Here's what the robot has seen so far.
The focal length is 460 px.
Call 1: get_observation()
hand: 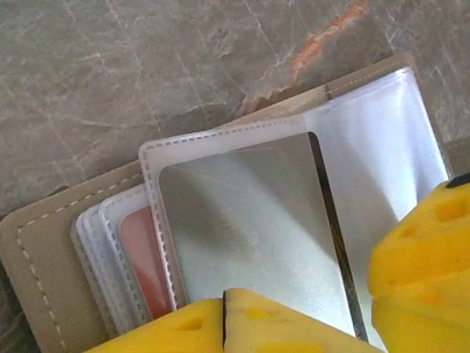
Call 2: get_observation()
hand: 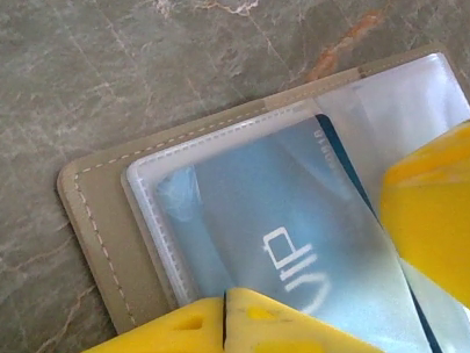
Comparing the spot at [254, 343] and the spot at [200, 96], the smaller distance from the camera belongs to the spot at [254, 343].
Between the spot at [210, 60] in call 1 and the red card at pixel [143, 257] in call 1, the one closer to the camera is the red card at pixel [143, 257] in call 1.
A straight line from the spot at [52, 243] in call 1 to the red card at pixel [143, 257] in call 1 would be 19 millimetres long.
